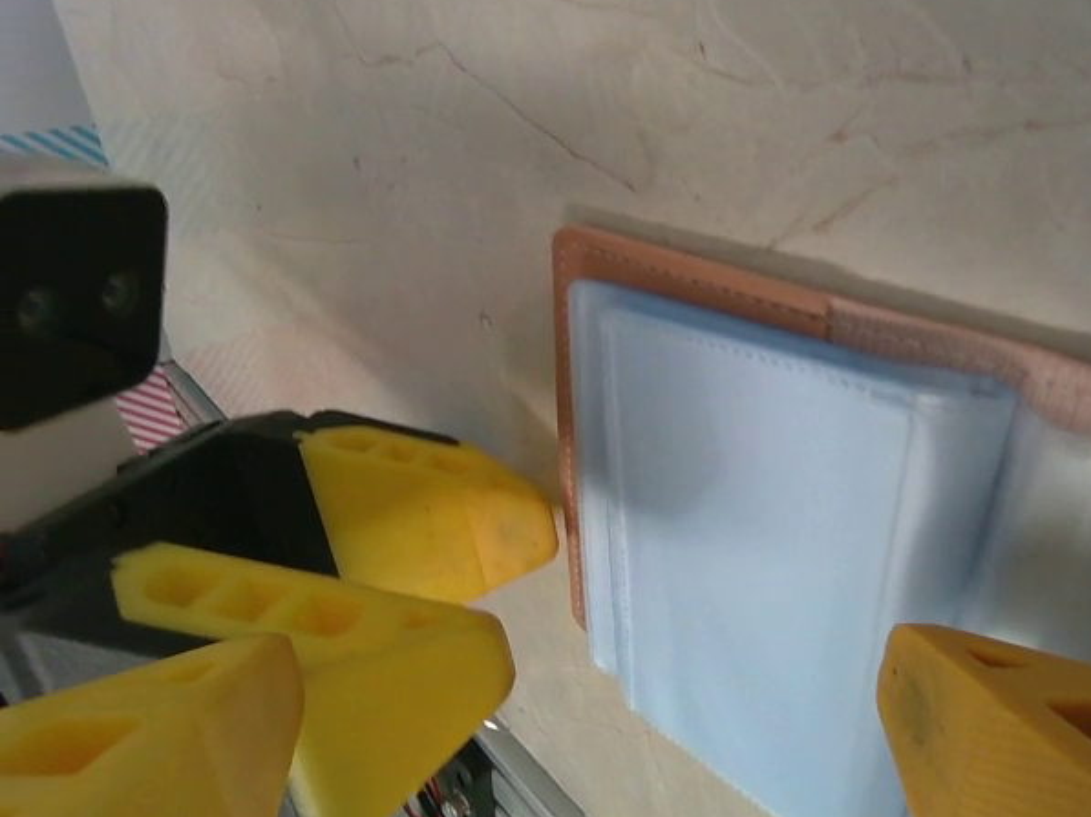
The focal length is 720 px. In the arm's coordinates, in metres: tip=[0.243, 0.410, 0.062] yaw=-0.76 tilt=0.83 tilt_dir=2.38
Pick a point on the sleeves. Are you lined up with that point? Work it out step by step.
Sleeves: at (768, 507)
Where the gripper would land if lowered vertically: (753, 549)
Gap right in the image ≈ 0.002 m
Gap up in the image ≈ 0.009 m
Image right, in the arm's axes = (cos(yaw), sin(yaw)) = (cos(-0.76), sin(-0.76)) = (0.725, -0.689)
Image up, in the arm's axes = (-sin(yaw), cos(yaw)) = (0.689, 0.725)
Move = gap right · image right + gap up · image up = 0.002 · (0.725, -0.689) + 0.009 · (0.689, 0.725) = (0.008, 0.005) m
New position = tip + move = (0.243, 0.410) + (0.008, 0.005) = (0.251, 0.415) m
Length of the move = √(0.008² + 0.005²) = 0.009 m
Lined up (within 0.02 m)? 0.009 < 0.02, so yes
